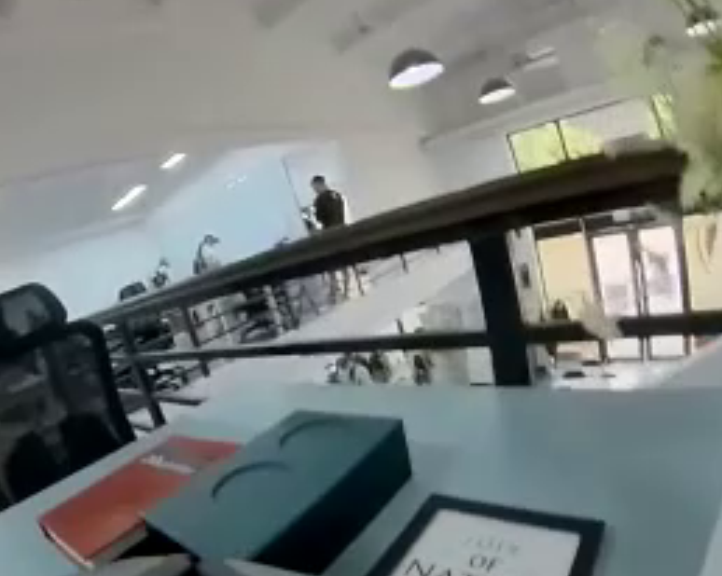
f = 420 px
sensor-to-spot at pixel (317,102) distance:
17.3 feet
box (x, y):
(286,482)
